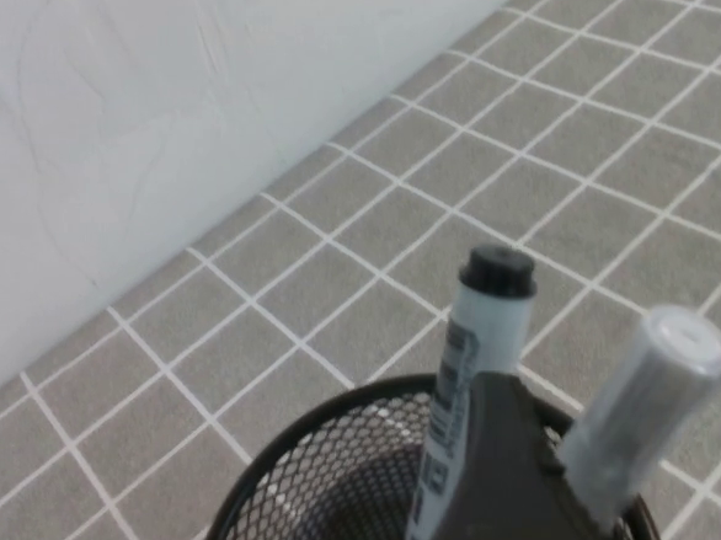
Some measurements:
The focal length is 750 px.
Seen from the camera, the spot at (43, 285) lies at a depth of 0.43 m.
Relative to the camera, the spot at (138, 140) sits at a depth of 0.43 m.
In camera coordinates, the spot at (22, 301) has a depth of 0.43 m.
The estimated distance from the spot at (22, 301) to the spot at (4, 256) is 0.03 m.
